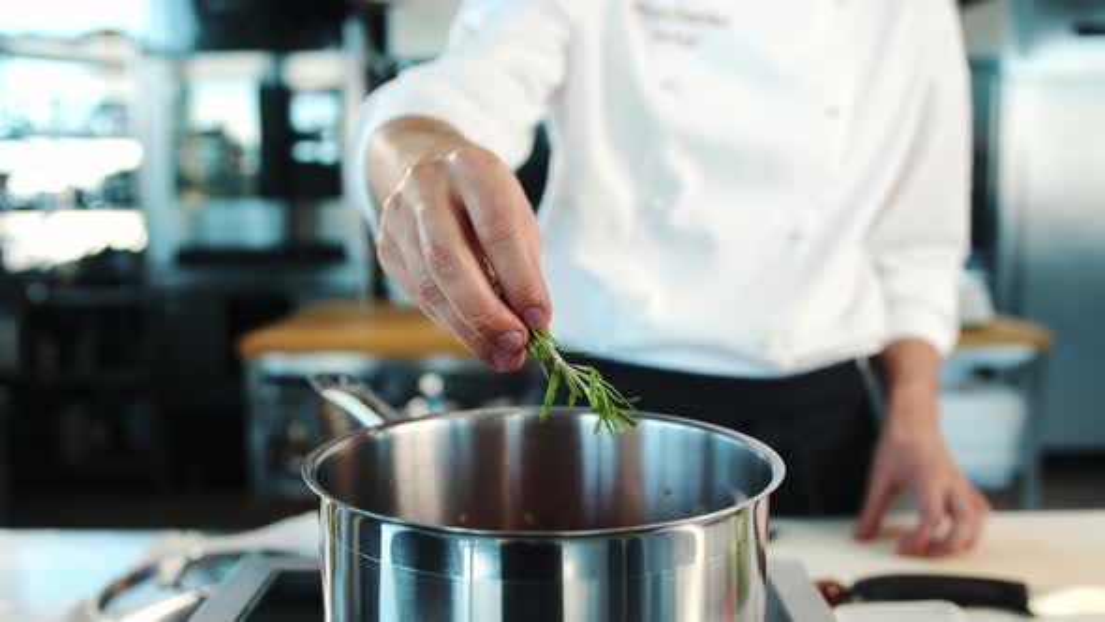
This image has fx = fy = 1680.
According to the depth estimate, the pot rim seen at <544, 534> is 736 millimetres from the camera.
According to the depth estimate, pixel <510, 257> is 823 millimetres from the camera.
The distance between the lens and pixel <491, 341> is 826 millimetres.
